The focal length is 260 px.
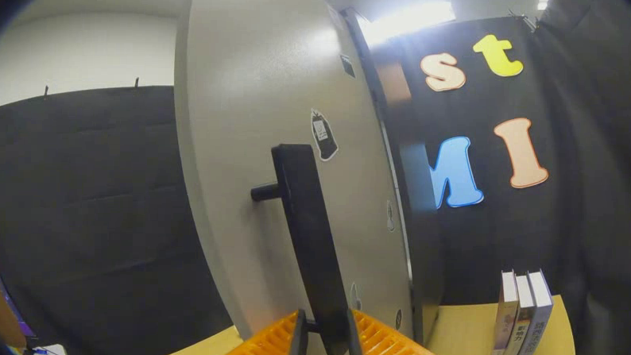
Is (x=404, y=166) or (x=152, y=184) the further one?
(x=152, y=184)

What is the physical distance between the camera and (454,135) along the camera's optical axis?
3.028 feet

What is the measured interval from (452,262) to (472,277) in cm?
12.2

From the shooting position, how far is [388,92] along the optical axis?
43.3 centimetres

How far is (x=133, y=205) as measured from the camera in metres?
0.991

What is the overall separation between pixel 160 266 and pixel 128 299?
0.259 meters

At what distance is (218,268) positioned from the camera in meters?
0.116

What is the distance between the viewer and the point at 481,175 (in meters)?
0.864

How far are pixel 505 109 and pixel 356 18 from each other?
31.10 inches

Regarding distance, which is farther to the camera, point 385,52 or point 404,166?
point 385,52

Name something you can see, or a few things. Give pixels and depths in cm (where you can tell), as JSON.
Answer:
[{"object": "wooden table", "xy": [466, 335], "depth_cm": 48.3}, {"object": "cabinet door", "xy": [260, 142]}]

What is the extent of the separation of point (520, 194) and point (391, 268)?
826 millimetres

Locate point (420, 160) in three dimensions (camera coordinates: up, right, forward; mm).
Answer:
(47, 224, 530)

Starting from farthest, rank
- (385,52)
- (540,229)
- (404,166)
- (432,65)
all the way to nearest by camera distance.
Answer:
1. (432,65)
2. (540,229)
3. (385,52)
4. (404,166)

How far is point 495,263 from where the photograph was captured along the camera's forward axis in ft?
2.657

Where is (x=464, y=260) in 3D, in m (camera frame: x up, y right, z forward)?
(-0.373, 0.600, 0.877)

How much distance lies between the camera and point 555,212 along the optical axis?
68.3 cm

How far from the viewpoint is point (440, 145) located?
94.6 centimetres
